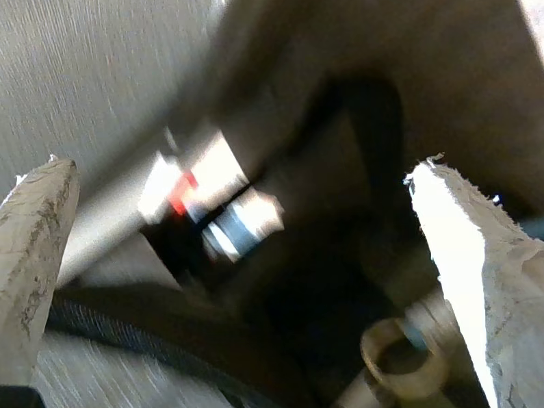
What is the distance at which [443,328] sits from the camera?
0.203 meters

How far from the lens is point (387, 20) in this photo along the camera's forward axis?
9.08 inches

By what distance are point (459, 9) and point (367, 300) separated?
14.4 cm

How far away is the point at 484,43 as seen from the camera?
21.7 centimetres

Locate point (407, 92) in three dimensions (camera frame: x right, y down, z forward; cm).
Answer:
(7.0, -5.9, 24.4)

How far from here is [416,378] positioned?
19.4cm

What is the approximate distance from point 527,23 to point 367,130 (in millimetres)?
84

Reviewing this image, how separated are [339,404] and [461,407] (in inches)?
1.94

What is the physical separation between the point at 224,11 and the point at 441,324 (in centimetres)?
17.4

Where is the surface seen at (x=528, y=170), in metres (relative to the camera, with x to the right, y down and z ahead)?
(0.124, -0.016, 0.235)

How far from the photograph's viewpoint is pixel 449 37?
0.730 ft

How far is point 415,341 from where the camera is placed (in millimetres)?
206

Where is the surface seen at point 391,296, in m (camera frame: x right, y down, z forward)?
(0.058, 0.046, 0.228)

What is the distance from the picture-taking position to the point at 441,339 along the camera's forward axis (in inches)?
7.89

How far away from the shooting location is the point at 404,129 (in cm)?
25.3

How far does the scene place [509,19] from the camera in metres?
0.205
